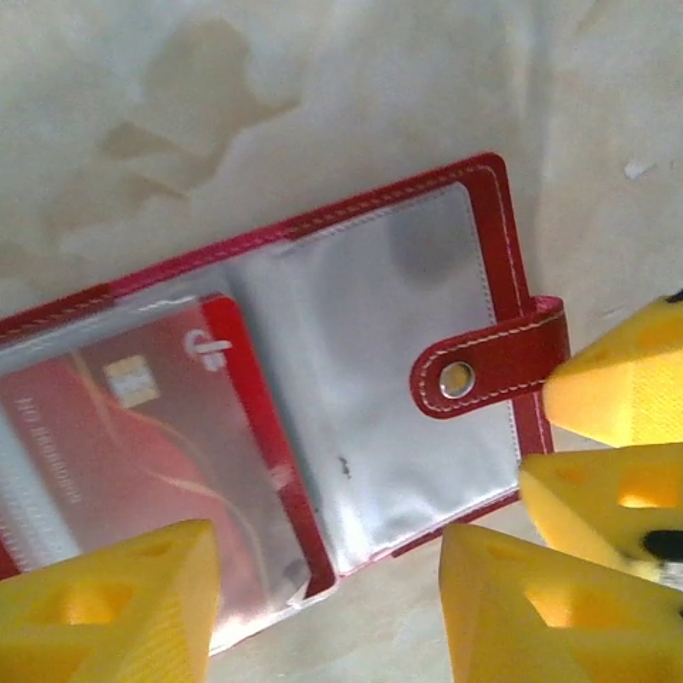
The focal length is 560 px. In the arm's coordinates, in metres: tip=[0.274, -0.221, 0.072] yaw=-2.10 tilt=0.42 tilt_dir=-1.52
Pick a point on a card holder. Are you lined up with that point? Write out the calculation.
Card holder: pixel (392, 306)
Spot straight below the gripper: (262, 445)
Error right in the image ≈ 0.039 m
Error up in the image ≈ 0.031 m
Image right, in the arm's axes = (cos(yaw), sin(yaw)) = (cos(-2.10), sin(-2.10)) = (-0.505, -0.863)
Image up, in the arm's axes = (-sin(yaw), cos(yaw)) = (0.863, -0.505)
Move = error right × image right + error up × image up = 0.039 × (-0.505, -0.863) + 0.031 × (0.863, -0.505) = (0.007, -0.049) m
Goal = tip + move = (0.274, -0.221) + (0.007, -0.049) = (0.281, -0.270) m
Distance to move = √(0.007² + (-0.049)²) = 0.049 m
Lined up (within 0.02 m)? 0.049 ≥ 0.02, so no
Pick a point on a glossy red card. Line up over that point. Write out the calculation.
Glossy red card: pixel (120, 441)
Spot straight below the gripper: (262, 445)
Error right in the image ≈ -0.033 m
Error up in the image ≈ 0.004 m
Image right, in the arm's axes = (cos(yaw), sin(yaw)) = (cos(-2.10), sin(-2.10)) = (-0.505, -0.863)
Image up, in the arm's axes = (-sin(yaw), cos(yaw)) = (0.863, -0.505)
Move = error right × image right + error up × image up = -0.033 × (-0.505, -0.863) + 0.004 × (0.863, -0.505) = (0.020, 0.026) m
Goal = tip + move = (0.274, -0.221) + (0.020, 0.026) = (0.294, -0.195) m
Distance to move = √(0.020² + 0.026²) = 0.033 m
Already lined up (within 0.02 m)? 0.033 ≥ 0.02, so no
